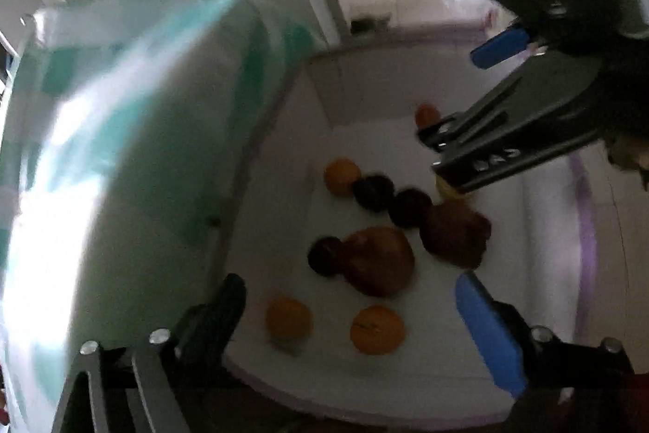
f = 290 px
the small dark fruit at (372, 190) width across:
4 centimeters
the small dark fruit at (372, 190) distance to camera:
29 centimeters
